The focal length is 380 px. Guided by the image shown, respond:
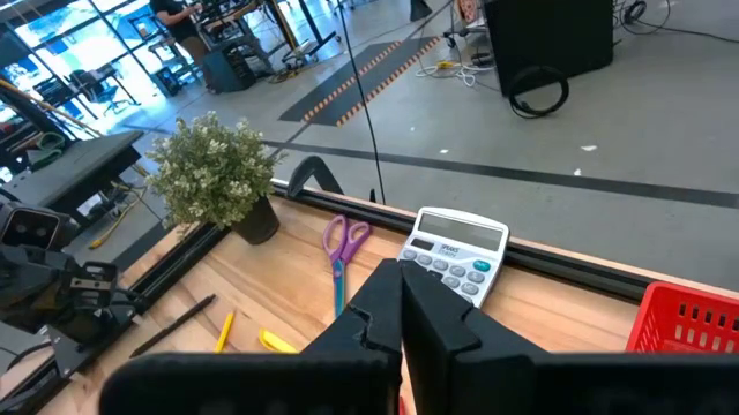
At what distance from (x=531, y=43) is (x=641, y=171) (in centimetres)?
95.2

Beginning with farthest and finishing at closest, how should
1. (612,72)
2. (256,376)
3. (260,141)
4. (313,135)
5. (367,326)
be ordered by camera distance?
(313,135)
(612,72)
(260,141)
(367,326)
(256,376)

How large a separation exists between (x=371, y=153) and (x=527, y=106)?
95.8 centimetres

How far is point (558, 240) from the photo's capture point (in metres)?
1.398

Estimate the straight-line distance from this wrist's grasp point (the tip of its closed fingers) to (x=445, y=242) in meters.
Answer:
0.329

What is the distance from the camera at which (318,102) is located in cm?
353.0

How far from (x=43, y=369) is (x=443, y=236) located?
649mm

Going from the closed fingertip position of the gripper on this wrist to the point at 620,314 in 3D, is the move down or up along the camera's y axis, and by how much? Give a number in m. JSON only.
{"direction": "down", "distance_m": 0.073}

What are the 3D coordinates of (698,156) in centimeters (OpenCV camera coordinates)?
(128.4, -21.0, 143.1)

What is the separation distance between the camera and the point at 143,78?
4.677 metres

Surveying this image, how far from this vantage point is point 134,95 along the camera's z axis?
15.251 ft

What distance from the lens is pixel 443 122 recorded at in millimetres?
2362

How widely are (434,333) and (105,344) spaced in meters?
0.681

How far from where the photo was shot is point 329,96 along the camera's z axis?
3509mm

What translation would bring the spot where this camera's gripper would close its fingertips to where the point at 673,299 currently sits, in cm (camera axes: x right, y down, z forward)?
(21.7, 4.7, 16.4)

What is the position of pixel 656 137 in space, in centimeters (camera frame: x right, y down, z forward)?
(124.3, -31.1, 158.3)

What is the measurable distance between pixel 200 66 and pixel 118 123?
123.7 centimetres

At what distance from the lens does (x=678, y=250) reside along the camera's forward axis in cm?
119.2

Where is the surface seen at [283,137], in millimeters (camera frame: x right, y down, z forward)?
(-711, -624, 3215)

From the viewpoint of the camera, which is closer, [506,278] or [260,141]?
[506,278]

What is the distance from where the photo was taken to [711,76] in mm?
1719

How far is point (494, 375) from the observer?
0.047m

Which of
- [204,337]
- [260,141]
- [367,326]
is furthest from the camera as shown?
[260,141]

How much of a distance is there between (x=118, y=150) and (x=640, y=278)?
1.113 metres

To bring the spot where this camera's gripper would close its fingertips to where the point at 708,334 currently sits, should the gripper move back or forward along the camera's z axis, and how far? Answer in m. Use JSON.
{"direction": "forward", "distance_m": 0.162}

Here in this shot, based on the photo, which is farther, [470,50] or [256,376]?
[470,50]

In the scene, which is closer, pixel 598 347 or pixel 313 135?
pixel 598 347
